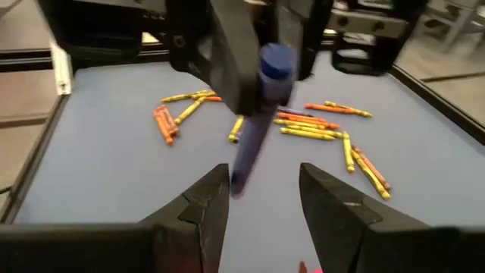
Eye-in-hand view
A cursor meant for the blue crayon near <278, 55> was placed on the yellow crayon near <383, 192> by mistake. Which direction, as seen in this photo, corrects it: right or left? left
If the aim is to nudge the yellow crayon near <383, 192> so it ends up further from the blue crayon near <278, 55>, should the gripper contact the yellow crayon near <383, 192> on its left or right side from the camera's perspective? left
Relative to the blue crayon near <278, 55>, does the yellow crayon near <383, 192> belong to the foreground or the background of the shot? the background
